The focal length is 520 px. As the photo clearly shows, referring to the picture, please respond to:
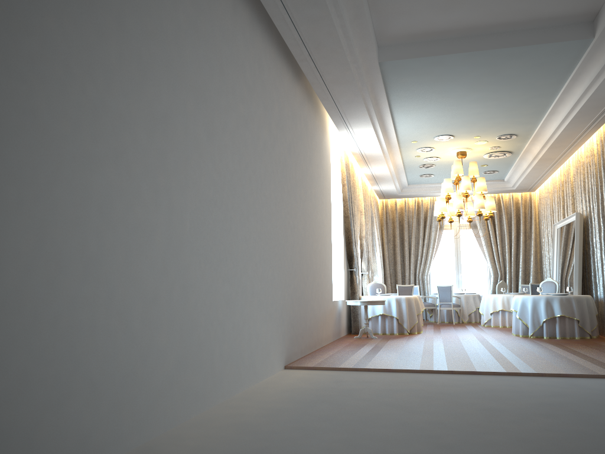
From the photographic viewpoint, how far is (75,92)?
9.62 feet

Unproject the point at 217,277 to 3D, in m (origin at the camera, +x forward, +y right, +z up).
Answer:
(4.78, -0.77, -0.46)

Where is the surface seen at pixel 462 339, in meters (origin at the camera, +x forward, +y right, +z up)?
(10.33, 3.15, -2.21)

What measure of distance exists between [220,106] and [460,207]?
8.22 metres

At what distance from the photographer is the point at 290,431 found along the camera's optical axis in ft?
12.3

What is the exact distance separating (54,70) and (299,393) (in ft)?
11.9

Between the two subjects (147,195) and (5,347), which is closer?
(5,347)

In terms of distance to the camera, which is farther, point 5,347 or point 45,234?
point 45,234

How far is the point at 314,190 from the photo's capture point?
893cm

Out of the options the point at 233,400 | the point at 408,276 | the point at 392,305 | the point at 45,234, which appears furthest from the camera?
the point at 408,276

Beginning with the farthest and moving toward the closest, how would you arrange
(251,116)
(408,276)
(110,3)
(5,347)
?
(408,276)
(251,116)
(110,3)
(5,347)

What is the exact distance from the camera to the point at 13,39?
2504 mm

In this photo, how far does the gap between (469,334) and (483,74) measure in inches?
226

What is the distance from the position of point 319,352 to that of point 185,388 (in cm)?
445

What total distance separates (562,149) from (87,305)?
11.5 m

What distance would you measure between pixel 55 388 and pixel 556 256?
13.2 m

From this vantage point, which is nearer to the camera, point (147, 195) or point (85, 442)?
point (85, 442)

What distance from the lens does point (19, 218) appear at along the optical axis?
250 cm

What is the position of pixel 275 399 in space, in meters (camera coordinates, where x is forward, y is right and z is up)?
(4.88, -0.25, -1.60)

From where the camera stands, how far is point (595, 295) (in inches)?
440

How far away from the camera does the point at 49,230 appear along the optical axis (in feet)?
8.84

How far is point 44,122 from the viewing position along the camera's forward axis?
269cm

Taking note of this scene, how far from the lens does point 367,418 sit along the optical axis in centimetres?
411
